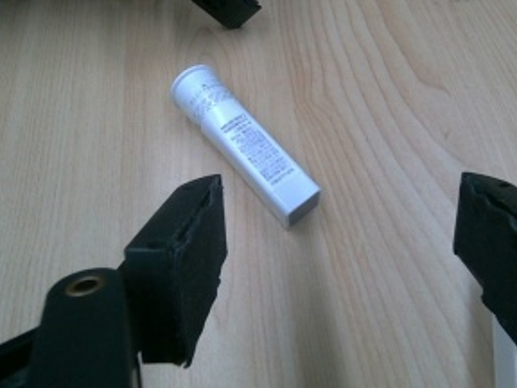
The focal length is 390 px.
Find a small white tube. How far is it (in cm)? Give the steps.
Location: (245, 144)
Edges: (227, 158), (261, 127)
Apparent size = sqrt((261 - 227)^2 + (158 - 127)^2) = 46 px
Actual size ≈ 2.1 cm
Distance = focal length * actual size / apparent size = 390 * 2.1 / 46 = 17.8 cm
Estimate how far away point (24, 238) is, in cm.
17.5
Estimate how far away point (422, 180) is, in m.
0.188
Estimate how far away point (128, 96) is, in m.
0.213
